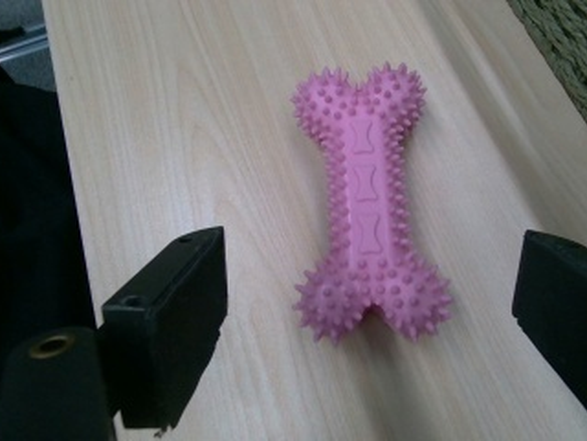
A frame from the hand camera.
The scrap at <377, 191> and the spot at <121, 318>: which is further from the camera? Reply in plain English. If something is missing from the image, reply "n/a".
n/a
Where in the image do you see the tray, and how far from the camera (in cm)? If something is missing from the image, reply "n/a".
n/a
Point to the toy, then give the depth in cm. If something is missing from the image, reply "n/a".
<367, 208>, 15.2 cm
